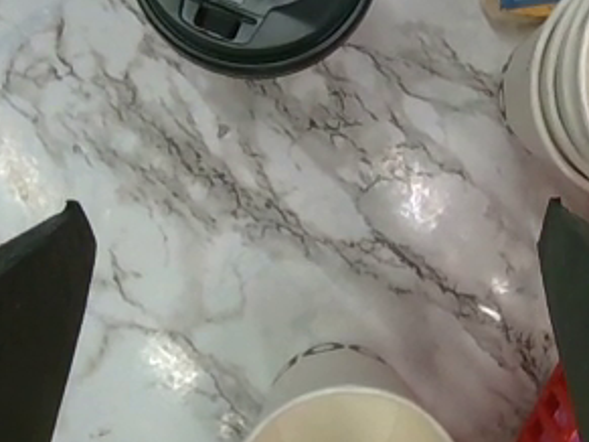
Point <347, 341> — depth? Around 39.7 centimetres.
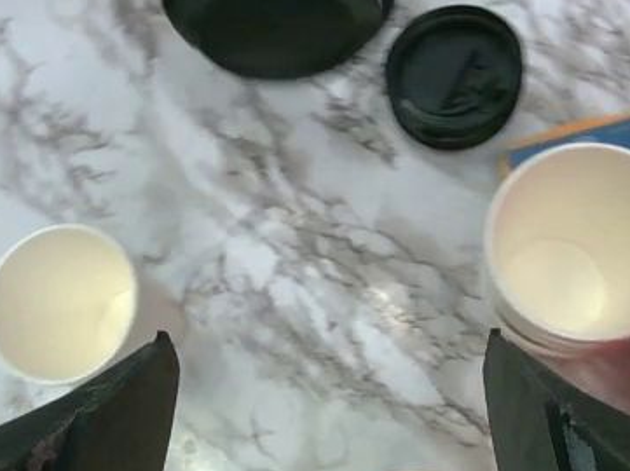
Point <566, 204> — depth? Around 34.4 centimetres.
